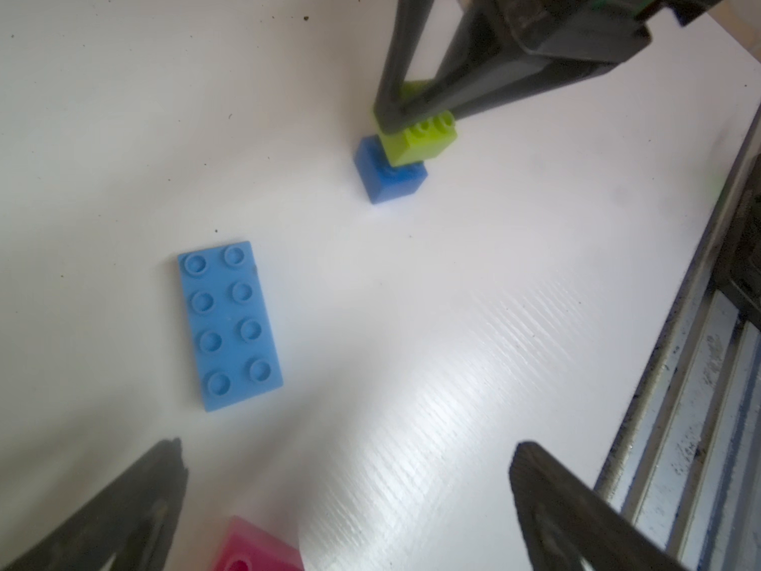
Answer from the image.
- How far is the blue brick at (237, 364) laterally from where the fingertips are? (in mm)
- 46 mm to the left.
